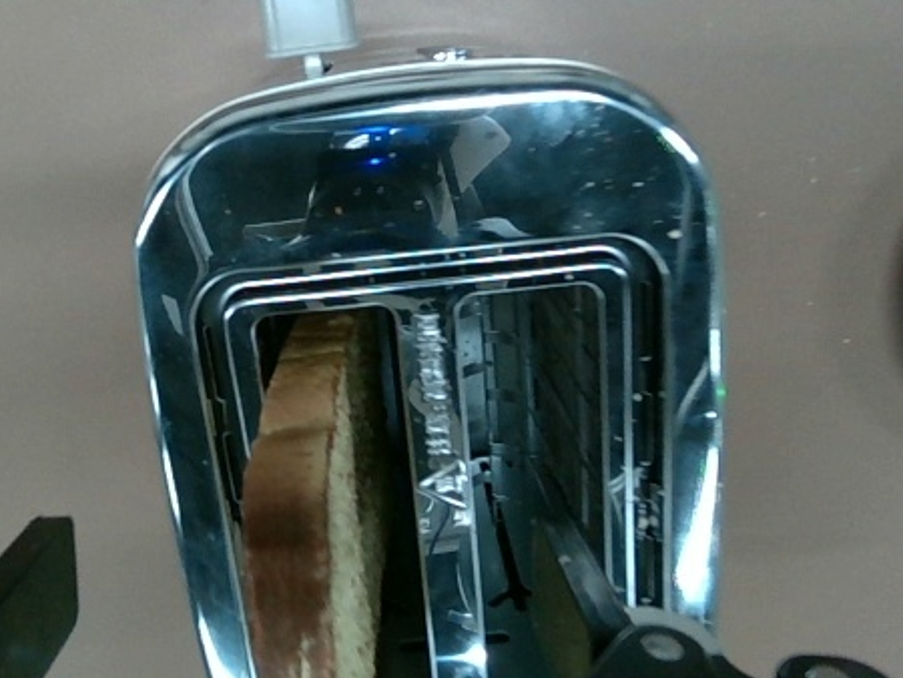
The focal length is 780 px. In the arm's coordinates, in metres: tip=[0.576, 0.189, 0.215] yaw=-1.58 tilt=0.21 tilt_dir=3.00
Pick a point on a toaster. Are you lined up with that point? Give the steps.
Toaster: at (512, 209)
Going straight down, the gripper lands at: (306, 532)
Offset right in the image ~ 0.048 m
Offset up in the image ~ 0.058 m
Image right, in the arm's axes = (cos(yaw), sin(yaw)) = (cos(-1.58), sin(-1.58)) = (-0.009, -1.000)
Image up, in the arm's axes = (-sin(yaw), cos(yaw)) = (1.000, -0.009)
Move = offset right * image right + offset up * image up = 0.048 * (-0.009, -1.000) + 0.058 * (1.000, -0.009) = (0.058, -0.049) m
New position = tip + move = (0.576, 0.189) + (0.058, -0.049) = (0.634, 0.140) m
Distance to move = sqrt(0.058**2 + (-0.049)**2) = 0.076 m
Lined up (within 0.02 m)? 0.076 >= 0.02, so no
